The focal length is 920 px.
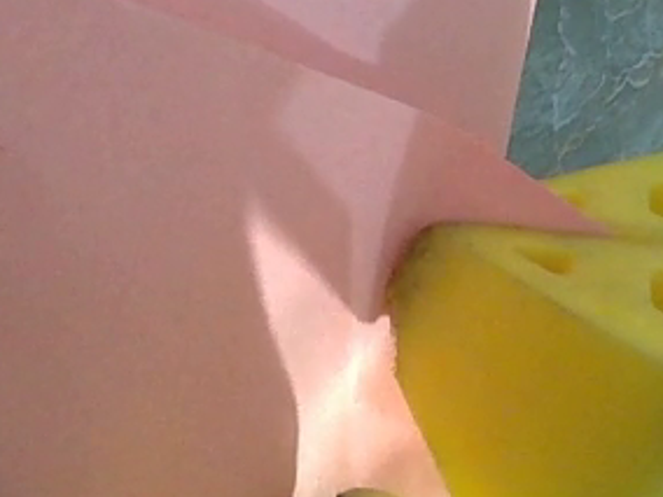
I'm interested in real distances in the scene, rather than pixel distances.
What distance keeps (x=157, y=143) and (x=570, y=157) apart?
7.3 cm

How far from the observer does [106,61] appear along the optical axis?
0.211ft

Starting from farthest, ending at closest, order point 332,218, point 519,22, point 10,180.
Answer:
point 519,22 > point 332,218 > point 10,180

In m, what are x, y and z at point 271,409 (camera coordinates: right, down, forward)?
(-0.005, 0.015, 0.085)

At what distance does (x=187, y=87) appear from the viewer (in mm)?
70

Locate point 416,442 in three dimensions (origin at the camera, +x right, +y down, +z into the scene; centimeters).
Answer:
(1.0, 2.1, 10.3)

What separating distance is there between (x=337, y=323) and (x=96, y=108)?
0.034 m

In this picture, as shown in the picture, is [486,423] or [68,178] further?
[486,423]

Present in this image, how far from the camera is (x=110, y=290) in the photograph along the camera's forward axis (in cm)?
6.9

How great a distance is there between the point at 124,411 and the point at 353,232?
2.8 centimetres

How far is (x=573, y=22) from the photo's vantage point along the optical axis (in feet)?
0.388

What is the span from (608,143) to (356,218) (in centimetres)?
6.1

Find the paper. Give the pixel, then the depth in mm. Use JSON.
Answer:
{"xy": [75, 113], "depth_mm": 64}

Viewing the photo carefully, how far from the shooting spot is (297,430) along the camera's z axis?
8.8cm

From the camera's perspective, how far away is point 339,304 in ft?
0.290

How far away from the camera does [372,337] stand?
3.68 inches

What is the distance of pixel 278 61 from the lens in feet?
0.250

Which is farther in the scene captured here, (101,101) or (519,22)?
(519,22)
